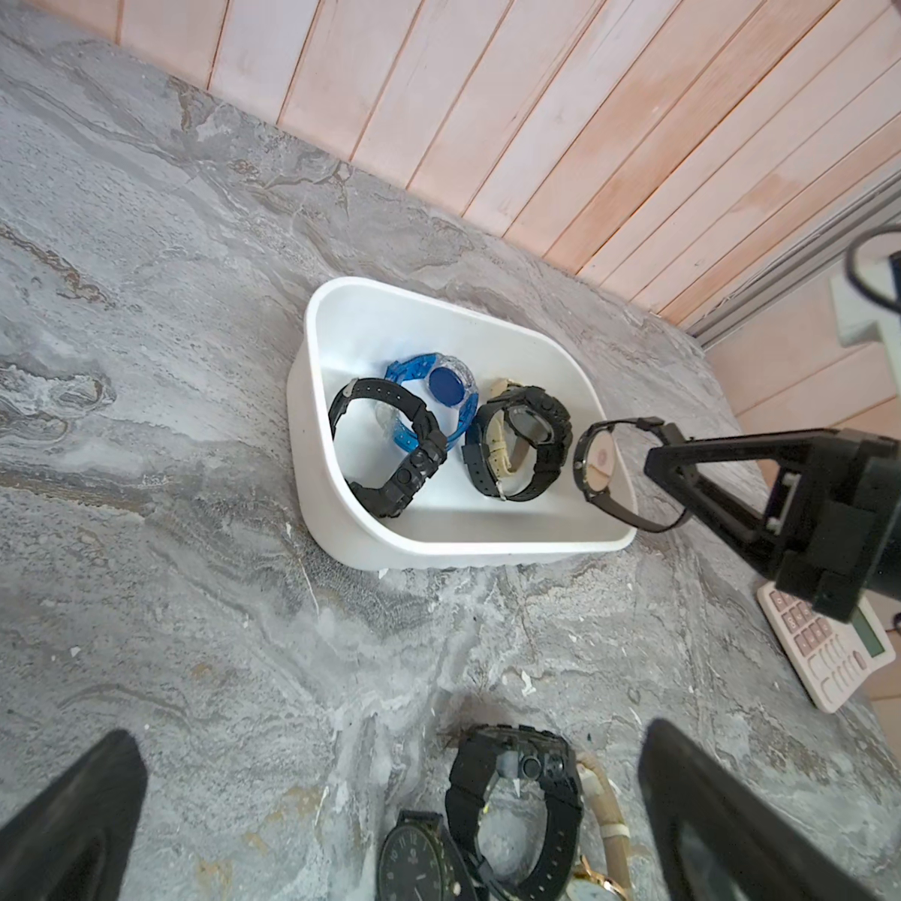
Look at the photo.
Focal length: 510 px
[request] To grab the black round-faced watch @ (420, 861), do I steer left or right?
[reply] right
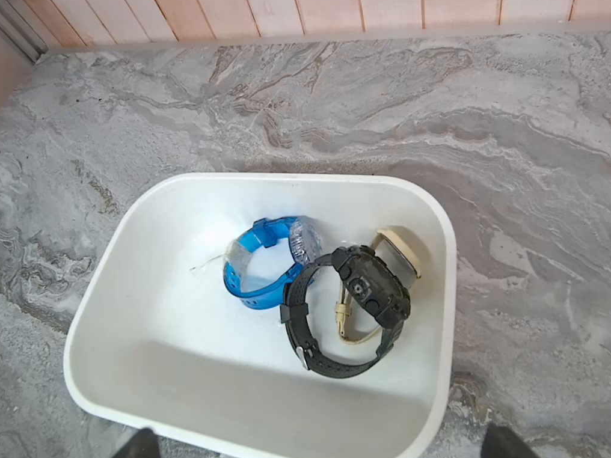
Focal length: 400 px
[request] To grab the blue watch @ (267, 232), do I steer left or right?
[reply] left
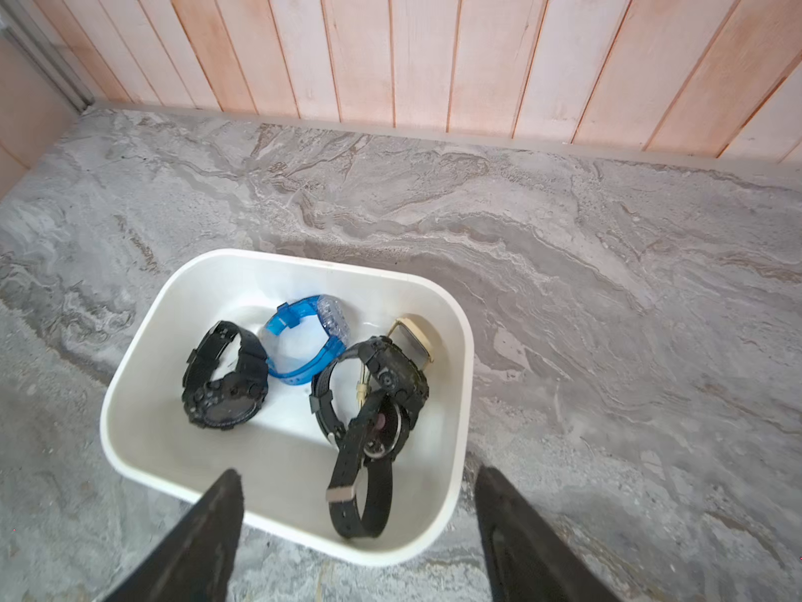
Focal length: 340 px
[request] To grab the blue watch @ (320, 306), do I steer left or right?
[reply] left
